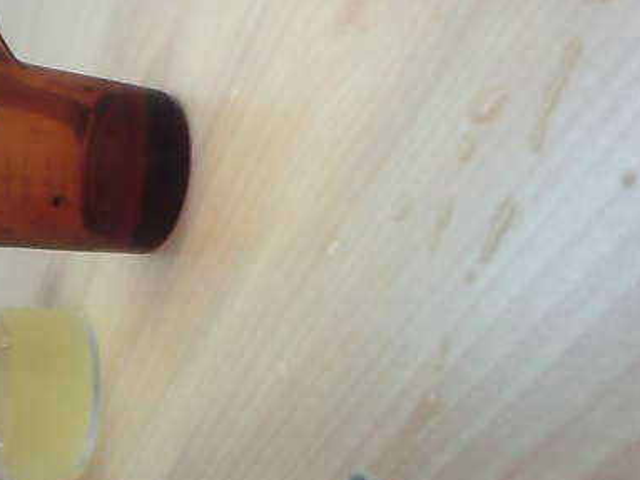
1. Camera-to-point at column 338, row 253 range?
It's about 0.151 m away.
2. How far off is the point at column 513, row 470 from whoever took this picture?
I'd say 0.115 m.
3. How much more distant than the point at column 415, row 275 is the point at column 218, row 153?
Depth difference is 0.062 m.
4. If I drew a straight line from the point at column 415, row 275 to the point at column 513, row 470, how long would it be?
Around 0.035 m, point to point.
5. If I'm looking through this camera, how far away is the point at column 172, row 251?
It's roughly 0.213 m from the lens.
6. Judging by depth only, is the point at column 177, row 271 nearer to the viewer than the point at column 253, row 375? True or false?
false
